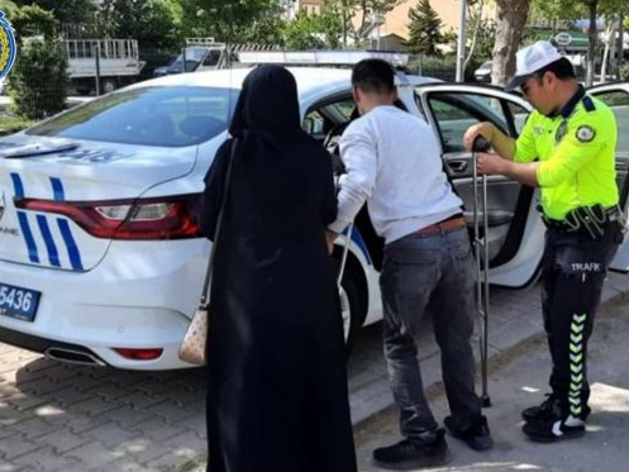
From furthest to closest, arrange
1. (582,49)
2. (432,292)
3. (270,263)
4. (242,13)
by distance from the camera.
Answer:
(582,49) > (242,13) > (432,292) > (270,263)

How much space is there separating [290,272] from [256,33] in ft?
121

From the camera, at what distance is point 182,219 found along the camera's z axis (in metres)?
3.49

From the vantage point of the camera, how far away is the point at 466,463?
11.4 feet

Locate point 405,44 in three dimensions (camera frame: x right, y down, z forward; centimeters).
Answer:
(583, -1222, 5304)

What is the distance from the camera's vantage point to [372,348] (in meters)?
4.82

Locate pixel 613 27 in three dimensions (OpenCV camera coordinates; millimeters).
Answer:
(14298, -9997, 39698)

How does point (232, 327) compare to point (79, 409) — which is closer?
point (232, 327)

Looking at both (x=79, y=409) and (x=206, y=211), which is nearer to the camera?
(x=206, y=211)

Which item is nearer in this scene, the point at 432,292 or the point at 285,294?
the point at 285,294

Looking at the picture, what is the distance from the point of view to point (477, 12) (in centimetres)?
3879

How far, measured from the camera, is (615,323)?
17.8 ft

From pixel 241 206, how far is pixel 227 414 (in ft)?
2.27

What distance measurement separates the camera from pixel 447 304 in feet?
11.2

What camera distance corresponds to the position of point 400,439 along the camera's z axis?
3713 mm

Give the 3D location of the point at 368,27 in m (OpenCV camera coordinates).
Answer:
(2.53, -9.71, 38.53)

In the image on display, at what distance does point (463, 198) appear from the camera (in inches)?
209

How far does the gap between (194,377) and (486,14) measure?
4954 cm

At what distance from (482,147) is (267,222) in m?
1.42

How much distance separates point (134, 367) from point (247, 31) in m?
35.0

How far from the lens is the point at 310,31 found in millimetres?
41969

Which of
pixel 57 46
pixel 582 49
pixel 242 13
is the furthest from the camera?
pixel 582 49

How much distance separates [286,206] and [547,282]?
1634mm
